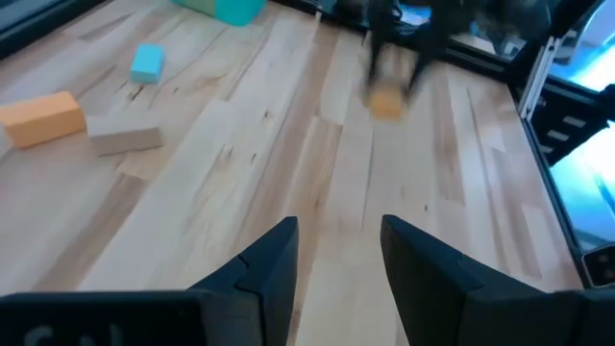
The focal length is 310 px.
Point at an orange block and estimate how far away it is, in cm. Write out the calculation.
Position in the image: (39, 119)
Opposite edges: (36, 98), (47, 140)
Apparent size = sqrt((47 - 36)**2 + (140 - 98)**2) = 43 px
Real size ~ 4.1 cm
Distance from the camera = focal length * real size / apparent size = 310 * 4.1 / 43 = 29.6 cm
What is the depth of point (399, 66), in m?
0.578
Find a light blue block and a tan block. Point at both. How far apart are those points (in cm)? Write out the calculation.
Light blue block: at (146, 68), depth ~ 38.6 cm
Tan block: at (118, 135), depth ~ 30.5 cm
Difference in the image plane ~ 9.5 cm
Depth difference = 38.6 - 30.5 = 8.1 cm
Straight-line distance = sqrt(difference in the image plane**2 + depth difference**2) = sqrt(9.5**2 + 8.1**2) = 12.5 cm
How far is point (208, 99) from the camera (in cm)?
40.2
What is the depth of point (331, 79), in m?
0.497
